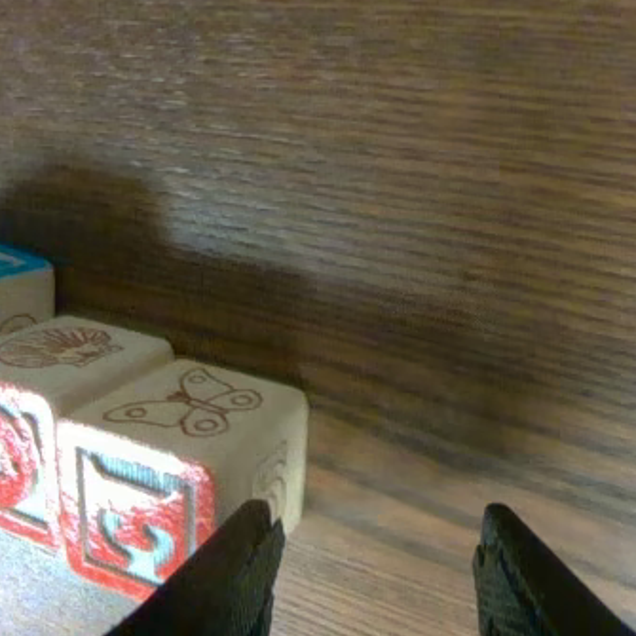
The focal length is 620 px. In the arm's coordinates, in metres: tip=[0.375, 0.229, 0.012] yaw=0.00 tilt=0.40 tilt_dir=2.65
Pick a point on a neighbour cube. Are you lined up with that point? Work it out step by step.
Neighbour cube: pixel (4, 384)
Spot straight below the gripper: (409, 473)
Gap right in the image ≈ -0.061 m
Gap up in the image ≈ 0.020 m
Image right, in the arm's axes = (cos(yaw), sin(yaw)) = (cos(0.00), sin(0.00)) = (1.000, 0.000)
Image up, in the arm's axes = (-sin(yaw), cos(yaw)) = (0.000, 1.000)
Move = gap right × image right + gap up × image up = -0.061 × (1.000, 0.000) + 0.020 × (0.000, 1.000) = (-0.061, 0.020) m
New position = tip + move = (0.375, 0.229) + (-0.061, 0.020) = (0.314, 0.249) m
Distance to move = √((-0.061)² + 0.020²) = 0.064 m
Lined up (within 0.02 m)? 0.064 ≥ 0.02, so no
